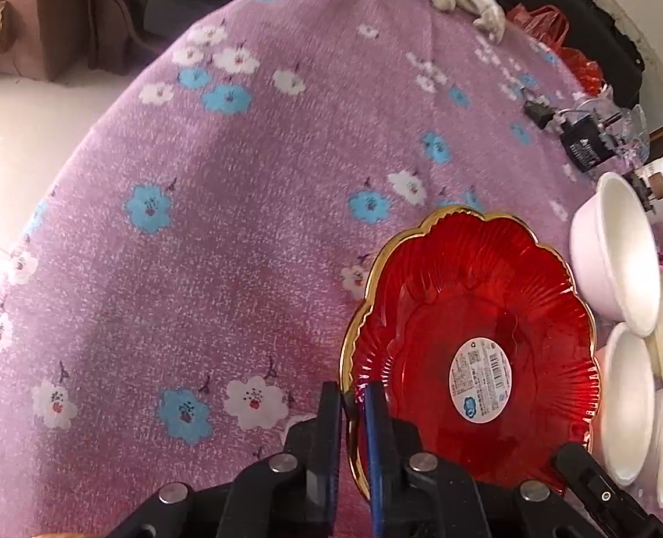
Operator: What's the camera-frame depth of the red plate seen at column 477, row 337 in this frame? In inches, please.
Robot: 6.6 in
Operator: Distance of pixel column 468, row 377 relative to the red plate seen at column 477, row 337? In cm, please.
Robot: 2.1 cm
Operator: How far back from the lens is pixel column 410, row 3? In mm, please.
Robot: 312 mm
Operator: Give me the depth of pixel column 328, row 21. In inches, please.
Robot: 9.1 in
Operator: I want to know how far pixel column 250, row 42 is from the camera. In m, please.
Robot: 0.188 m
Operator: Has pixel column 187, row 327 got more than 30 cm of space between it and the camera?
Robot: no
